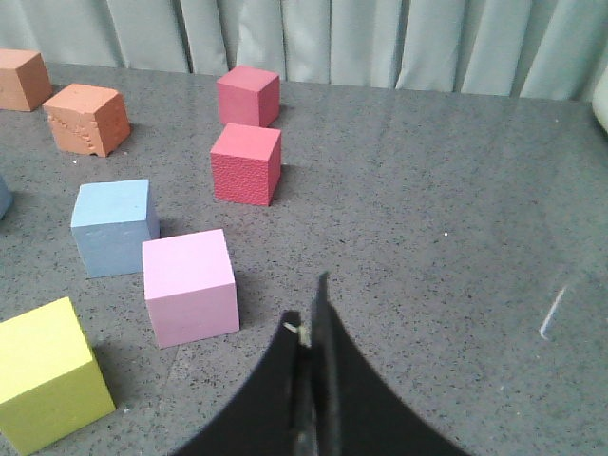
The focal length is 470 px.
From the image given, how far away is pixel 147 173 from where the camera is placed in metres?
0.538

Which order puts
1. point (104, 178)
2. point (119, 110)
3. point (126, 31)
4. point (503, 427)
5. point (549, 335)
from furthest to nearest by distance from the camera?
point (126, 31) > point (119, 110) > point (104, 178) > point (549, 335) > point (503, 427)

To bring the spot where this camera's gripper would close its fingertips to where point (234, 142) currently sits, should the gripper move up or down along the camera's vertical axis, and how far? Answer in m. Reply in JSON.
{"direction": "up", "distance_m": 0.109}

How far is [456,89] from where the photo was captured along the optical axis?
73.3 cm

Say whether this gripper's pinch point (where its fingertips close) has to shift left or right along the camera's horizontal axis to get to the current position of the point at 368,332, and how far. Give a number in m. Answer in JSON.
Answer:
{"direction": "right", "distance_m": 0.052}

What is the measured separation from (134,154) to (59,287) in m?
0.209

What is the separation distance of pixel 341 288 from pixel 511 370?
14.7cm

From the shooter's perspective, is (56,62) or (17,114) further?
(56,62)

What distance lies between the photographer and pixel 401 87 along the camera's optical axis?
0.733 m

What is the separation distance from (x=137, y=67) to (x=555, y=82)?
64.2 centimetres

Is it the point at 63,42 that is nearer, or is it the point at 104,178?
the point at 104,178

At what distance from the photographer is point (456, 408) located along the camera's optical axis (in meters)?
0.335

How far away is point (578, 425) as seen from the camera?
1.080ft

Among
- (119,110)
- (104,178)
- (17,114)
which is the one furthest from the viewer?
(17,114)

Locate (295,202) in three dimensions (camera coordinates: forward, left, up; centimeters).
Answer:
(50.7, 0.6, 1.5)

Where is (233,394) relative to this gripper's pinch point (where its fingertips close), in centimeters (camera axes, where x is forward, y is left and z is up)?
(22.0, 5.2, -9.5)

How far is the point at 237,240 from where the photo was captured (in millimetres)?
457

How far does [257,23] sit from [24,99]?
1.089ft

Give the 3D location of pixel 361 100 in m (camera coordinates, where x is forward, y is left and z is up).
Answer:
(0.699, -0.090, 0.174)

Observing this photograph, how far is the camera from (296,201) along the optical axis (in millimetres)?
507

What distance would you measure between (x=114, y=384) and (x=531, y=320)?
335 mm

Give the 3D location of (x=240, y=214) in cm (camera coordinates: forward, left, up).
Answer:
(48.8, 6.3, 0.3)

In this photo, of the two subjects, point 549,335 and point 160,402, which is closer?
point 160,402

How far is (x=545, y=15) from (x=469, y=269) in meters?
0.429

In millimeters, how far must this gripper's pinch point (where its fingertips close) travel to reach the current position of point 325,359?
29

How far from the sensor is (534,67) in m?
0.693

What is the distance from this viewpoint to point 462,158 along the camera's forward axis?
0.586 meters
